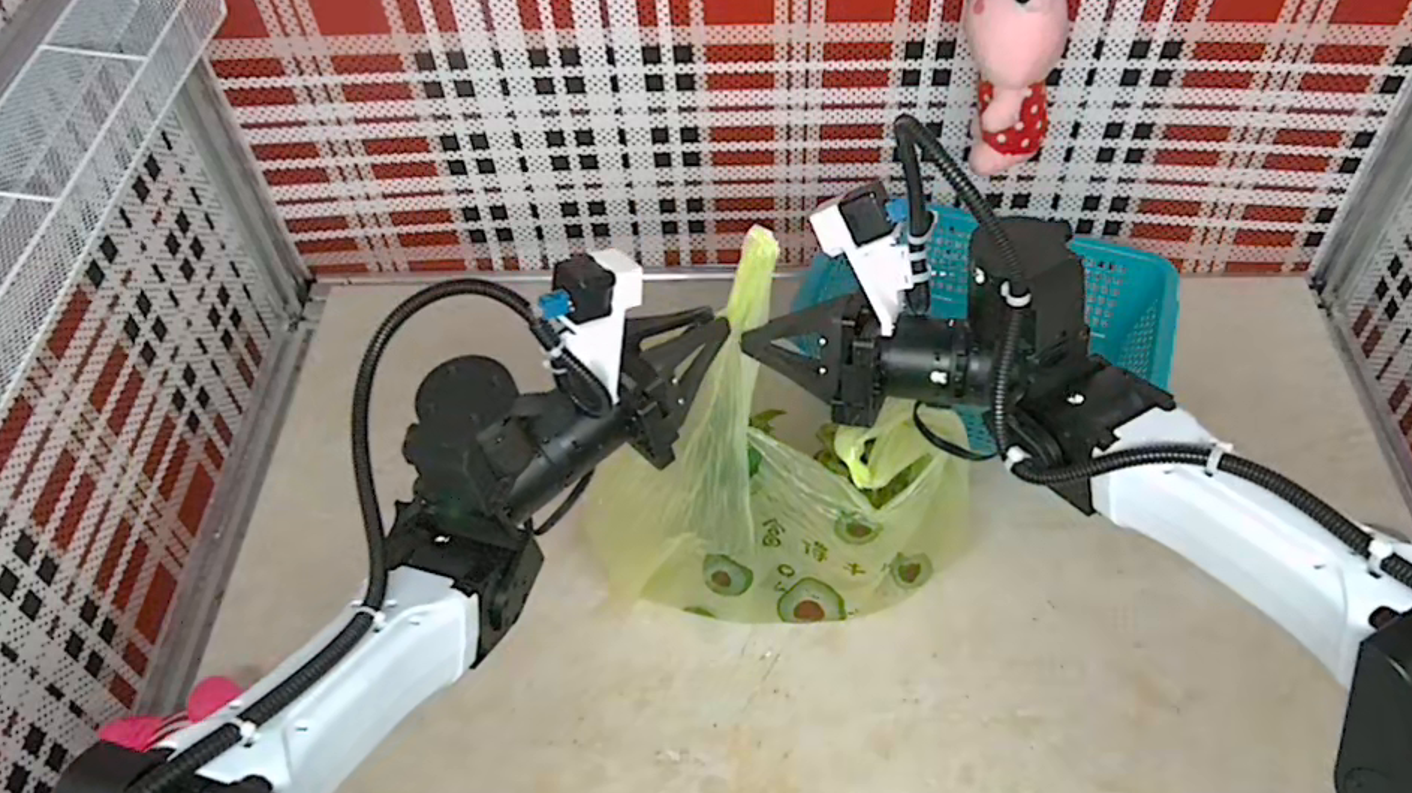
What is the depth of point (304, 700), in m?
0.503
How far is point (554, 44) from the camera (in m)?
1.060
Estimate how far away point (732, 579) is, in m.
0.889
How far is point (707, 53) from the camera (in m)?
1.068
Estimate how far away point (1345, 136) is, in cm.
113.3
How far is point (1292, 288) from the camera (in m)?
1.257
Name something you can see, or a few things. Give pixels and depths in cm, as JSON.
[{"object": "pink plush toy hanging", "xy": [1017, 2], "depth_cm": 92.0}]
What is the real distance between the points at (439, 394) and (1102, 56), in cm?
76.1
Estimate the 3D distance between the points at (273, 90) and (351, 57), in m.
0.096
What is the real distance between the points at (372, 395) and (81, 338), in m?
0.397
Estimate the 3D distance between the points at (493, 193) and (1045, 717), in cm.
78.3
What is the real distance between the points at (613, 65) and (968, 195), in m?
0.596
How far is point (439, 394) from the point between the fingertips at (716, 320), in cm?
21.1
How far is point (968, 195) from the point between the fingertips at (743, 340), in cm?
23.0
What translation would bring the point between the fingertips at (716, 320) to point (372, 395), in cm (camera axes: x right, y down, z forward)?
-20.9, 5.1, -8.1
